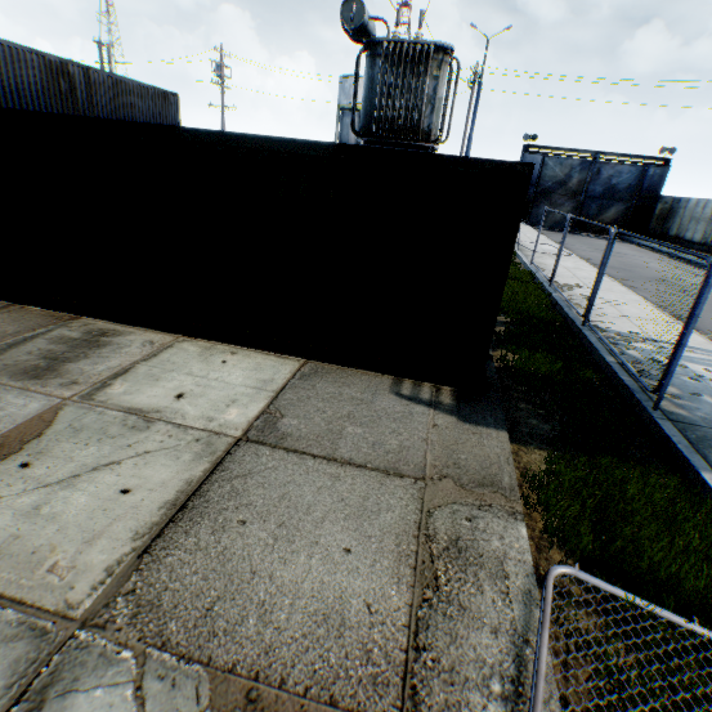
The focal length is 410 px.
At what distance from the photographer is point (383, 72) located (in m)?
12.7

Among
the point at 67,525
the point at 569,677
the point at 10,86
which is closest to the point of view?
the point at 569,677

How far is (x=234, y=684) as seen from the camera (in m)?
2.40

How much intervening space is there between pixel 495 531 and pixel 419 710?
5.11ft

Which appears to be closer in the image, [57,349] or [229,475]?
[229,475]

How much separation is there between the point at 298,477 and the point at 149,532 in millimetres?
1273

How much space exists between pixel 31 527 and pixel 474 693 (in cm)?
329

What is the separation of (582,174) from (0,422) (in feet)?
129

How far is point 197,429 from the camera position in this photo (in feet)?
14.7

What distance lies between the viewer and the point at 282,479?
3.90 meters

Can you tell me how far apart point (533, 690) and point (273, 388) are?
13.0 feet

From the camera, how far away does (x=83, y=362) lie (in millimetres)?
5541

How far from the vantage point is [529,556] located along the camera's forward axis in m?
3.37

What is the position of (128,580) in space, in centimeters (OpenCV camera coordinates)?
(-155, 152, 289)

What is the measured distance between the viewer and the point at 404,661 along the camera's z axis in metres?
2.58

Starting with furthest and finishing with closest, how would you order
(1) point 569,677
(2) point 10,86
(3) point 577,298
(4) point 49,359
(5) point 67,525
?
(2) point 10,86 → (3) point 577,298 → (4) point 49,359 → (5) point 67,525 → (1) point 569,677

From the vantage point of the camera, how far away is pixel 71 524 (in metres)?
3.25

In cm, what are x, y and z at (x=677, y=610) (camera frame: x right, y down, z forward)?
(227, 180, 293)

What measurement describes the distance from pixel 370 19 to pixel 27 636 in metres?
15.7

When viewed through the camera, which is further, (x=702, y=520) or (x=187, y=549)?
(x=702, y=520)

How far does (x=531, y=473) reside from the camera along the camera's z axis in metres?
4.62

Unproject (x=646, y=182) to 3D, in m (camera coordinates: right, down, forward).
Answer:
(23.21, -13.88, 31.98)

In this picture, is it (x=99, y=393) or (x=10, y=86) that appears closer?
(x=99, y=393)
